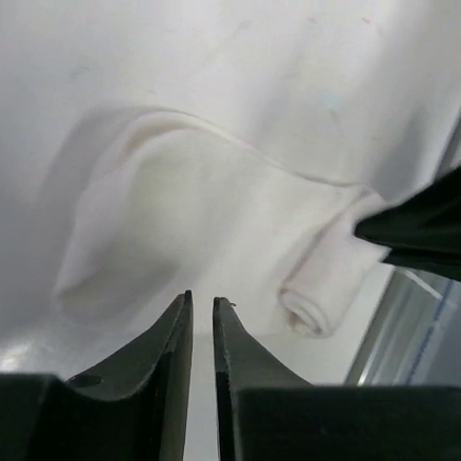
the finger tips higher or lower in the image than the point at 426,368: higher
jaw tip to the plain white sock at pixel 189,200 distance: 2 inches
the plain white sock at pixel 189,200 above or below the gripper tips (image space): above
